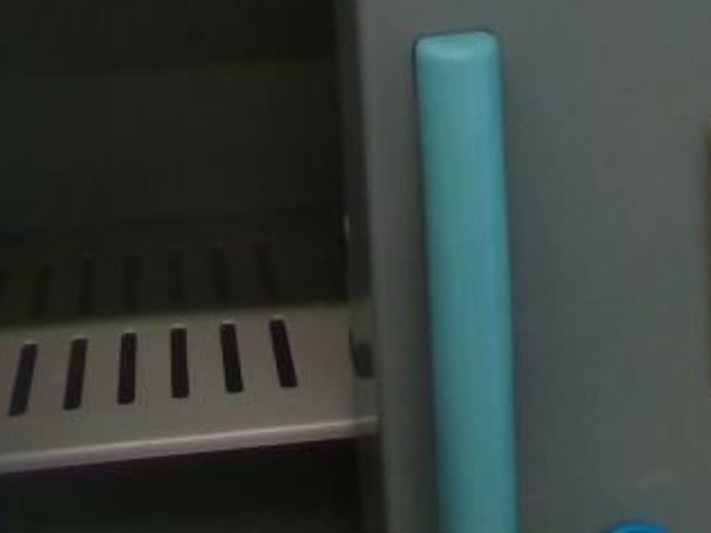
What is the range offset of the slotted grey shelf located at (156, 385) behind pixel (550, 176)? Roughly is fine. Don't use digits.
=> five inches
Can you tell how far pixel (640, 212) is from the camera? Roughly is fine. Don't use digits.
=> fourteen inches
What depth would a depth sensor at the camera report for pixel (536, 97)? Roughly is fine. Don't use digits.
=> thirteen inches
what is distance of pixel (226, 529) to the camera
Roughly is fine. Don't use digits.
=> twenty-six inches
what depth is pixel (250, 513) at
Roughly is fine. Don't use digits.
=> twenty-six inches
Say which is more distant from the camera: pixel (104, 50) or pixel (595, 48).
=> pixel (104, 50)
